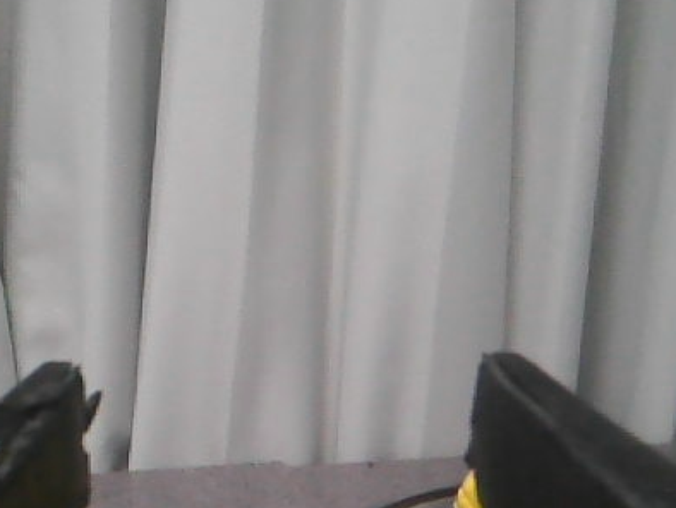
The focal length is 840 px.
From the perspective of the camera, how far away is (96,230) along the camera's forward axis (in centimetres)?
65.1

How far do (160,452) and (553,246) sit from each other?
1.262 feet

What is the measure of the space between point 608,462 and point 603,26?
2.257 feet

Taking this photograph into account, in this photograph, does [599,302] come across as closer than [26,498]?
No

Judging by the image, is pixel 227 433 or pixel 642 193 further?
pixel 642 193

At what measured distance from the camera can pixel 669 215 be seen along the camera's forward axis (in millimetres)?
796

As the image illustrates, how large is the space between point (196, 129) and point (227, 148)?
0.028 meters

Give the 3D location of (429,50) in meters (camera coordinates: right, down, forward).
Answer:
(0.073, -0.161, 0.672)

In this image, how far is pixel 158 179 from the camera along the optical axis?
0.662 m

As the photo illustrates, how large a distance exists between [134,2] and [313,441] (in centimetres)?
40.1

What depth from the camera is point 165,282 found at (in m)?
0.675

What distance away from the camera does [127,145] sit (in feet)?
2.122

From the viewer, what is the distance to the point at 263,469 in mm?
731

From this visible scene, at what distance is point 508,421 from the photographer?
0.103m

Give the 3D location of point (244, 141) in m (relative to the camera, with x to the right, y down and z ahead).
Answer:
(-0.073, -0.087, 0.651)

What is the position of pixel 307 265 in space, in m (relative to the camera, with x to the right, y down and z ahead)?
(-0.026, 0.009, 0.715)

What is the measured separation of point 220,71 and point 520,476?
0.575 meters

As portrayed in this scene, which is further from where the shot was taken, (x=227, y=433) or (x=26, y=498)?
(x=227, y=433)

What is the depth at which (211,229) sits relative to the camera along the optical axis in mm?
667

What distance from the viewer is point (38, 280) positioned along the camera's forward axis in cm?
67.6

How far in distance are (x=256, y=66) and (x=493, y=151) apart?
21.2 centimetres

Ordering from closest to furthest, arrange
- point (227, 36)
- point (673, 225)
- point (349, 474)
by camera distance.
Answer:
point (227, 36)
point (349, 474)
point (673, 225)

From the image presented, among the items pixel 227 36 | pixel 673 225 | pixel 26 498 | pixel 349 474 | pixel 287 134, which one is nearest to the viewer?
pixel 26 498
